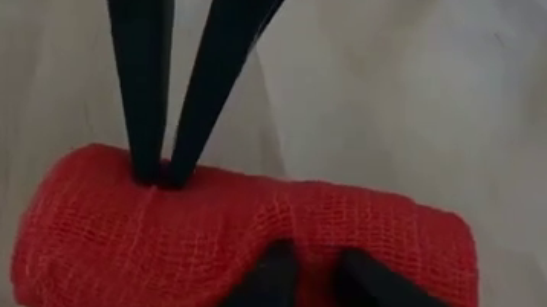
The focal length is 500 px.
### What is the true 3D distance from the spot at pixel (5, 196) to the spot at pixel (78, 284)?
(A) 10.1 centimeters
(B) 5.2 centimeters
(B) 5.2 centimeters

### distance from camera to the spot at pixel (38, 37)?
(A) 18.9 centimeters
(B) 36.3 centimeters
(A) 18.9 centimeters

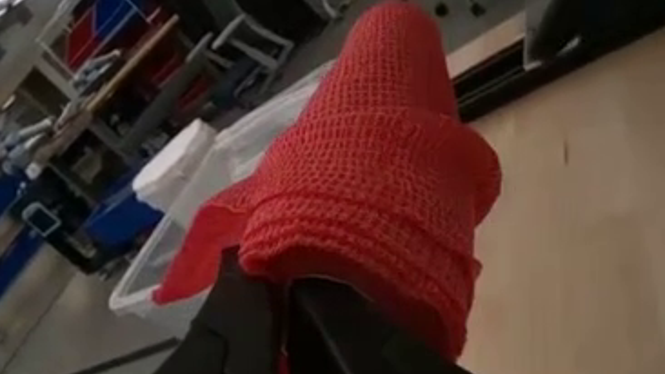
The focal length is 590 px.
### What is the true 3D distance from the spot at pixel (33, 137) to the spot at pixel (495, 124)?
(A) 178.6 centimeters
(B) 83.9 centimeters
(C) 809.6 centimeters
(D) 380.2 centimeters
(D) 380.2 centimeters

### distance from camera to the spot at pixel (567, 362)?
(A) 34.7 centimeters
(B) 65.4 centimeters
(A) 34.7 centimeters

